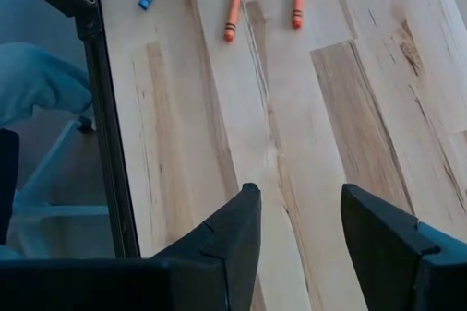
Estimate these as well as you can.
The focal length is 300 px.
The straight-line distance between the gripper tips and the black frame rail at (105, 137) is 232 mm.
